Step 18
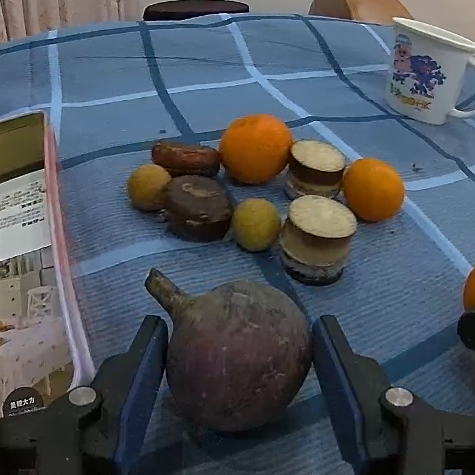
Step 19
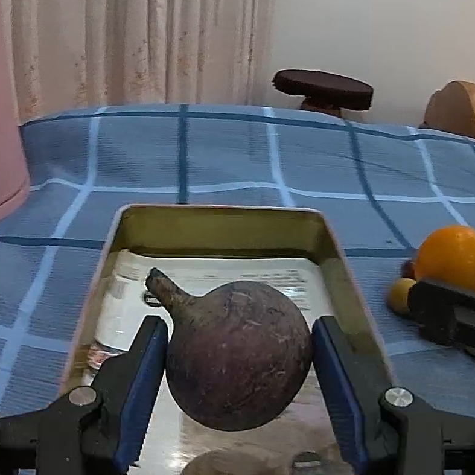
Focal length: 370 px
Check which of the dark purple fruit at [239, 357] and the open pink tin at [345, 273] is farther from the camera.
The open pink tin
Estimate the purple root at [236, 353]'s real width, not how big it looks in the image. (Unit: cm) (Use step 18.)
4.2 centimetres
